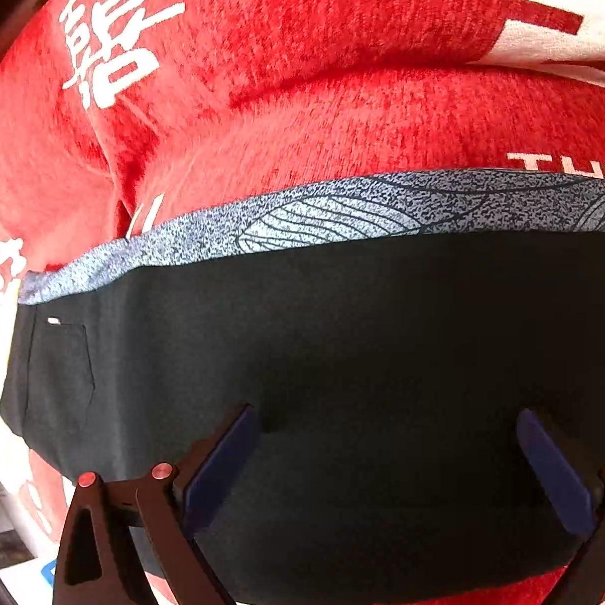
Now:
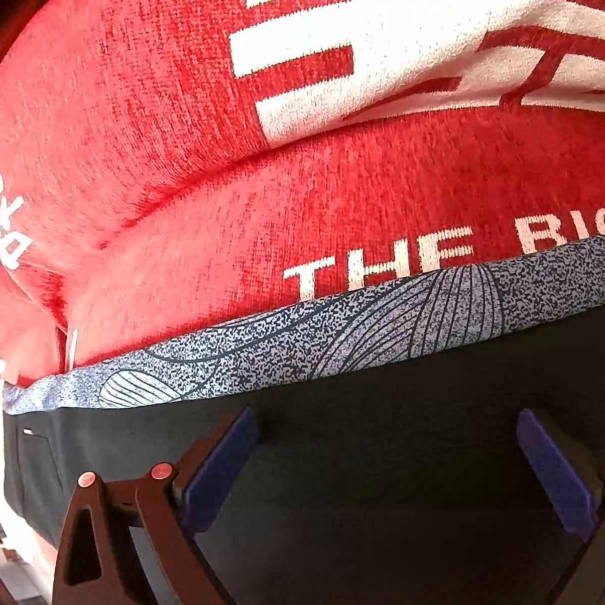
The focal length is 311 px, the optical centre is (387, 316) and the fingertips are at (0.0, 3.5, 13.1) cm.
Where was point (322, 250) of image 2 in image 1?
[538, 148]
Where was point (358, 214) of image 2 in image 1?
[560, 134]
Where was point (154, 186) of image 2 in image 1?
[366, 44]
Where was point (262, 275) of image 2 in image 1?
[485, 151]
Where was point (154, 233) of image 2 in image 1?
[316, 99]
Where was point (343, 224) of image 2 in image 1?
[550, 136]
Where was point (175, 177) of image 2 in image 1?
[394, 45]
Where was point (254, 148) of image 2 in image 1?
[477, 53]
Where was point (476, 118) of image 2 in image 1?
out of view
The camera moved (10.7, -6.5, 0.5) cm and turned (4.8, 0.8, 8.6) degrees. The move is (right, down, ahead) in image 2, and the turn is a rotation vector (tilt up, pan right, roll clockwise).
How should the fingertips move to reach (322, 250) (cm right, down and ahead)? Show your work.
Same point in image 1: (538, 148)
Lens distortion: too large to triangulate
Depth ≈ 15.5 cm
Right of the camera ≈ -3.4 cm
Down from the camera ≈ -3.4 cm
Offset = (right, down, depth) - fingertips = (-3.4, -3.4, 15.5) - (0.0, 3.5, 13.1) = (-3.4, -6.9, 2.4) cm
Between the fingers? no
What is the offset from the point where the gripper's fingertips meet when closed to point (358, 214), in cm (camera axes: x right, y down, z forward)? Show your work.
Same point in image 1: (560, 134)
Lens distortion: too large to triangulate
Depth ≈ 15.9 cm
Right of the camera ≈ -1.6 cm
Down from the camera ≈ -5.4 cm
Offset = (right, down, depth) - fingertips = (-1.6, -5.4, 15.9) - (0.0, 3.5, 13.1) = (-1.6, -8.9, 2.8) cm
Between the fingers? no
